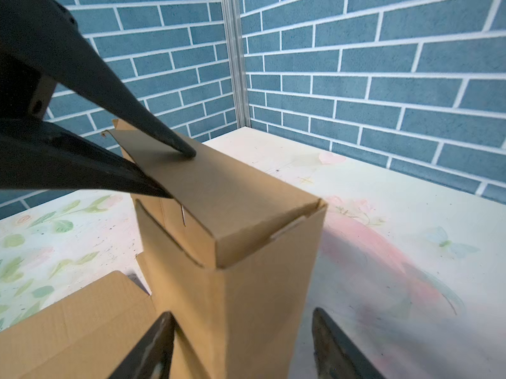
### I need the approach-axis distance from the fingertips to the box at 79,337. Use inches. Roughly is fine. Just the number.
2

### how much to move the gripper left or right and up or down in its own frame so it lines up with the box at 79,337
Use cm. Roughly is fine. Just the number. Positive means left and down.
+14, +9

